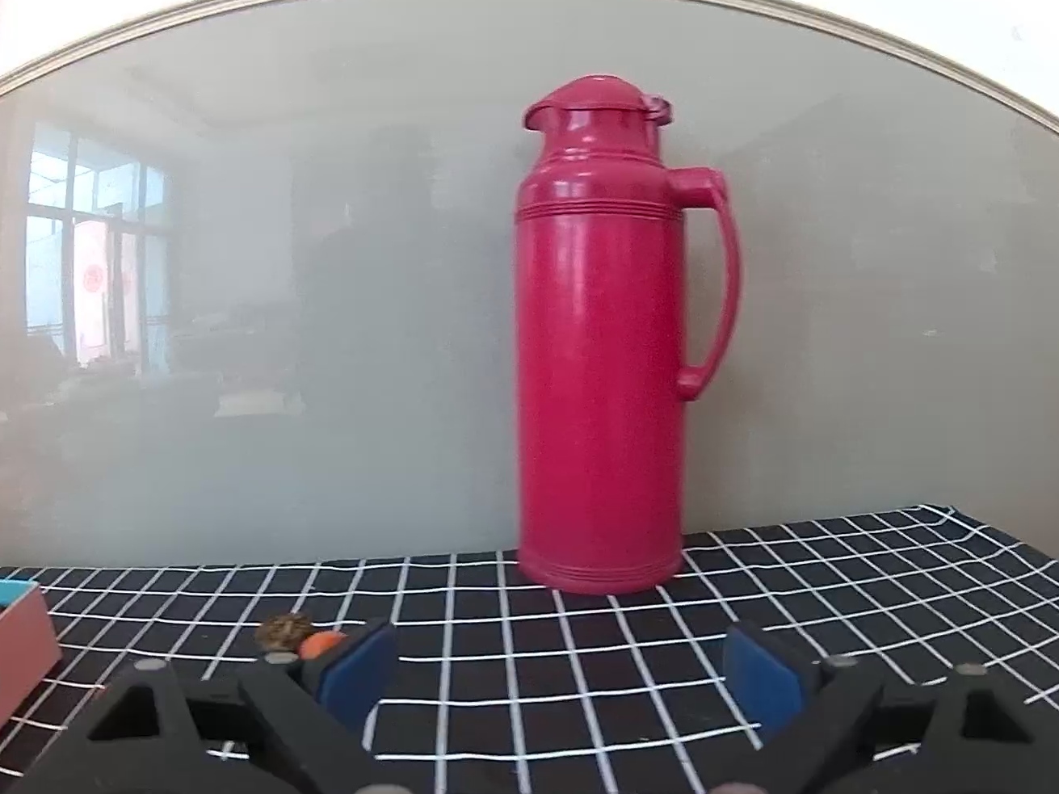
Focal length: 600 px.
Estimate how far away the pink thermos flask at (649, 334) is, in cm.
44.2
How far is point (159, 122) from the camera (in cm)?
39.4
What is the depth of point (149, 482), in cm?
48.2
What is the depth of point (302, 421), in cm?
49.8
